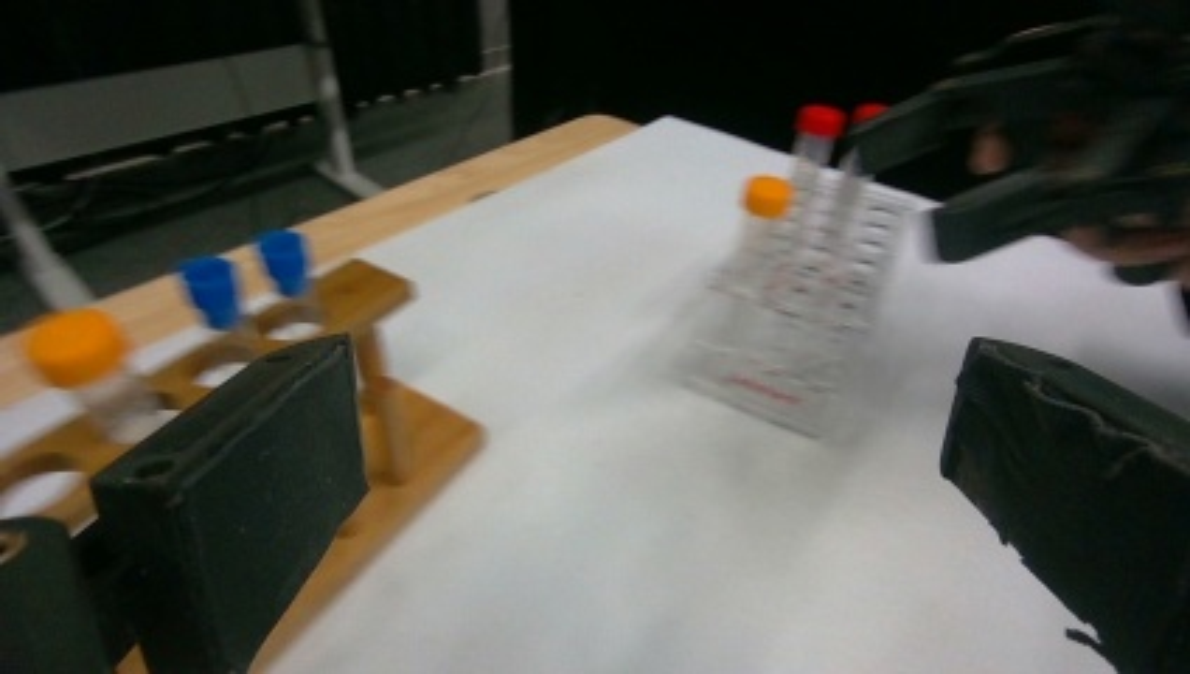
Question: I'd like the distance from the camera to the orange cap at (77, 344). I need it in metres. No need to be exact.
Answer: 0.16 m

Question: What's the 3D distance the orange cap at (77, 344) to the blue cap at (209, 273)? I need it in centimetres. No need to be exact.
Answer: 4 cm

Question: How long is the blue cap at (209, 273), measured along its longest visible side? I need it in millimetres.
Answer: 23 mm

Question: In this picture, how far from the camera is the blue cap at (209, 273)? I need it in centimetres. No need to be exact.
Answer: 19 cm

